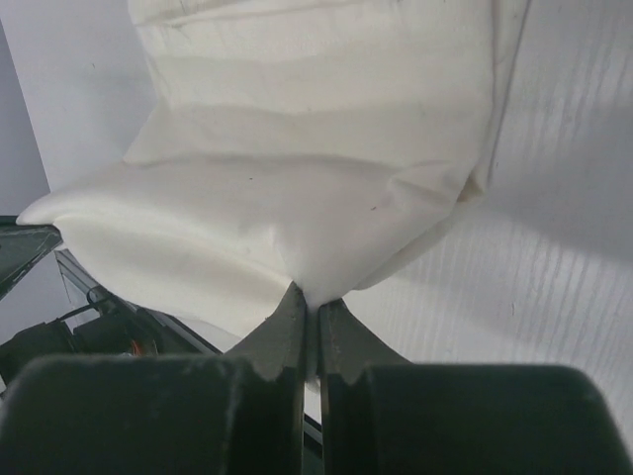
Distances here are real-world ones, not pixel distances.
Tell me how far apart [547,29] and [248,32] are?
6.12 inches

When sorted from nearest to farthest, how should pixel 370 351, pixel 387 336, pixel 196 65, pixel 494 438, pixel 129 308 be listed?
1. pixel 494 438
2. pixel 370 351
3. pixel 387 336
4. pixel 196 65
5. pixel 129 308

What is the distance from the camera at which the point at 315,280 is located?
12.0 centimetres

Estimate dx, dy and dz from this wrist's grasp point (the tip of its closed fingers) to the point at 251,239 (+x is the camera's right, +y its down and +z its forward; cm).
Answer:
(-2.5, -1.9, 0.8)

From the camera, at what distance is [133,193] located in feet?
0.704

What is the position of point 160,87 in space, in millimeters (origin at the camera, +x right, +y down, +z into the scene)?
(-123, -122, 301)

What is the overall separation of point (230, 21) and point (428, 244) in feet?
0.571

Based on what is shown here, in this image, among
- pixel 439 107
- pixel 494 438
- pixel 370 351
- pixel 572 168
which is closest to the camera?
pixel 494 438

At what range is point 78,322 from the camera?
1.964 feet

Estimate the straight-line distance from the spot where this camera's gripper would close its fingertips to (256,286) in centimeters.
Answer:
2.8

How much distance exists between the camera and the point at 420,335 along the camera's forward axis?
8.60 inches

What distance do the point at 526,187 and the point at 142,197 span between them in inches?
7.37

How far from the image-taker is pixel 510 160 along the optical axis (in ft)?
0.522

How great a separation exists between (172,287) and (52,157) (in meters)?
0.531

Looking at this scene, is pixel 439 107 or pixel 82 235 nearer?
pixel 439 107

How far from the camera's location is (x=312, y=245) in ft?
0.414

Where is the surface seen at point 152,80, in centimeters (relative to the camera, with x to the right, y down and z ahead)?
(-13.3, -13.1, 31.0)

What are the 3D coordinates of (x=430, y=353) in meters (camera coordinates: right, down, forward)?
(0.064, 0.063, 0.217)

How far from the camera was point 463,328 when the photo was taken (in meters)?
0.198

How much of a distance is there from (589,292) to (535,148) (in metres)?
0.062

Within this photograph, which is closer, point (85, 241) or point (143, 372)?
point (143, 372)

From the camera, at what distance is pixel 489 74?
0.496 ft

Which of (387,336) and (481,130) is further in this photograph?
(387,336)

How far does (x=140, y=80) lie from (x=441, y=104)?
0.282 metres

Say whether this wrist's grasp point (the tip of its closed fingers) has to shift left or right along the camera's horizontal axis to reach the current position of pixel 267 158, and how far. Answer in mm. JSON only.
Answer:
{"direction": "left", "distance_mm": 29}

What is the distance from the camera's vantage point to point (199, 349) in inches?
16.92

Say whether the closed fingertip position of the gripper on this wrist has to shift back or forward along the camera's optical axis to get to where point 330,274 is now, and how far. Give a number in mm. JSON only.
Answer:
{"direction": "back", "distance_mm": 28}
